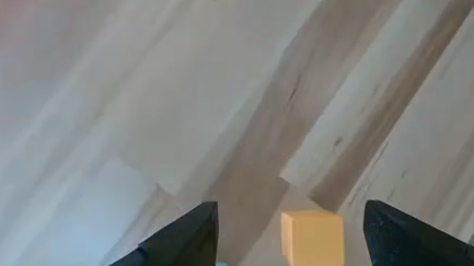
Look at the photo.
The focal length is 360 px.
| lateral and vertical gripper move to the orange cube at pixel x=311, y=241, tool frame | Right: 1.5 cm and down: 5.3 cm. |
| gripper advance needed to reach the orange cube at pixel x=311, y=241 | 6.9 cm. |
